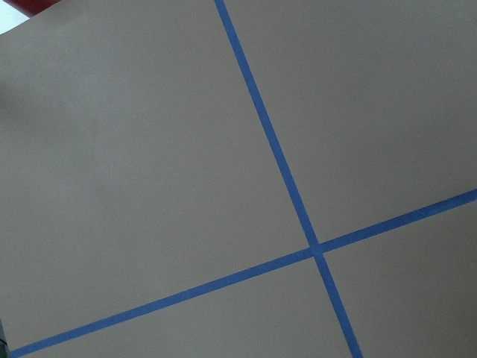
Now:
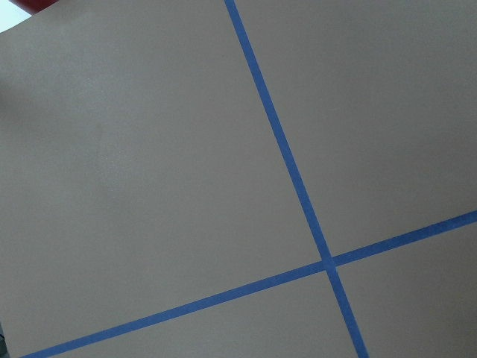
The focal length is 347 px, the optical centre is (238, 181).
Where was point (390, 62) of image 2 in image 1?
[372, 55]
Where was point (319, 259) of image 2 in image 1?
[307, 246]
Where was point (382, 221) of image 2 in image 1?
[367, 208]
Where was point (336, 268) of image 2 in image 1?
[323, 254]
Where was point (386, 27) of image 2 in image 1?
[368, 22]
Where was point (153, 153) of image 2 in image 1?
[147, 147]
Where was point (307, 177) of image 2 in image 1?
[295, 167]
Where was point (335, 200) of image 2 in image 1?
[321, 188]
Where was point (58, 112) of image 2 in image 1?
[55, 109]
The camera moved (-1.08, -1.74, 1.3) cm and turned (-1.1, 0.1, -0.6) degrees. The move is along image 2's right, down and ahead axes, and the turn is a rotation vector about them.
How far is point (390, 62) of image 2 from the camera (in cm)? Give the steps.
In image 1: (372, 55)
Lens distortion: small
Corrected for the turn = (372, 55) rotated by (1.1, -0.1, 0.6) degrees = (374, 49)
Disparity in x = 374 - 390 = -16 px
Pixels from centre = 374 - 238 = 136 px
Depth = (focal length × move right - pixels from centre × move ahead) / disparity = (347 × (-1.08) - 136 × 1.3) / (-16) = (-374.76 - 176.8) / (-16) = -551.56 / (-16) = 34.5 cm
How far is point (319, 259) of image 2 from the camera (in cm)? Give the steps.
In image 1: (307, 246)
Lens distortion: small
Corrected for the turn = (307, 246) rotated by (1.1, -0.1, 0.6) degrees = (305, 240)
Disparity in y = 240 - 259 = -19 px
Pixels from centre = 240 - 181 = 59 px
Depth = (focal length × move down - pixels from centre × move ahead) / disparity = (347 × (-1.74) - 59 × 1.3) / (-19) = (-603.78 - 76.7) / (-19) = -680.48 / (-19) = 35.8 cm
